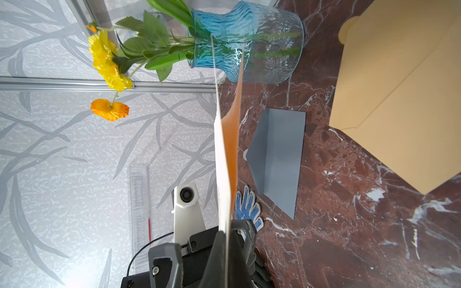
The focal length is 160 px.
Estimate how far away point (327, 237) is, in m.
0.286
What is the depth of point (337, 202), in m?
0.263
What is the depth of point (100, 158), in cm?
61.4
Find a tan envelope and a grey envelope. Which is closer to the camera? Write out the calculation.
Tan envelope: pixel (399, 99), depth ≈ 18.5 cm
Grey envelope: pixel (276, 159), depth ≈ 39.3 cm
Compare the depths: 18.5 < 39.3
Closer: tan envelope
